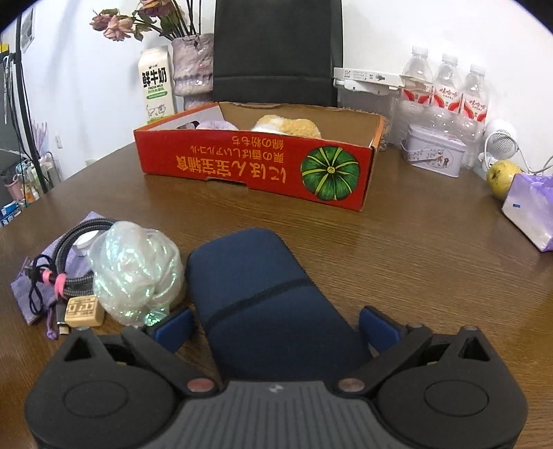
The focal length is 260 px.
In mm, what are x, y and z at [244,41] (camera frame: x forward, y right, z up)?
(372, -63, 399)

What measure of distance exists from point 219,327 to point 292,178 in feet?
0.606

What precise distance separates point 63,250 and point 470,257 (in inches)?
14.95

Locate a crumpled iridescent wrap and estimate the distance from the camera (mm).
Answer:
(135, 269), 117 mm

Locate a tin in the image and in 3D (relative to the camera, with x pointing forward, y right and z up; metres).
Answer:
[433,150], at (0.343, 0.257, 0.162)

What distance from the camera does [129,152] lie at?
460mm

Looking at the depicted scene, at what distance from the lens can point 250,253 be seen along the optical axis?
0.155 meters

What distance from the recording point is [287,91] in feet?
1.337

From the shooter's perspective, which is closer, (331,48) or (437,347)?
(437,347)

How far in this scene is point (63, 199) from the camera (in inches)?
12.37

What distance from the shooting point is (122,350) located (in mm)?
72

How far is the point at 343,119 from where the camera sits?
393 millimetres

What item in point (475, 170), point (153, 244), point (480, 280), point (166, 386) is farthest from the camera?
point (475, 170)

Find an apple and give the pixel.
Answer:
(500, 176)

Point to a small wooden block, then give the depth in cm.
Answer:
(84, 312), 13.6 cm

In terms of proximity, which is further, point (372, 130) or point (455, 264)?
point (372, 130)

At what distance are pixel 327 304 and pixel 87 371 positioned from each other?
0.361ft

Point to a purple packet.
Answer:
(532, 210)

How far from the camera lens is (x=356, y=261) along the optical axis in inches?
7.80

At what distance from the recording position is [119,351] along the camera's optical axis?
0.072m

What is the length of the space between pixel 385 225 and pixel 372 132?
0.237 meters

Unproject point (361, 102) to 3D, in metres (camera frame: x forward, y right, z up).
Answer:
(0.382, 0.148, 0.256)

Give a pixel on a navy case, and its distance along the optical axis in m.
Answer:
(262, 294), 0.129 m
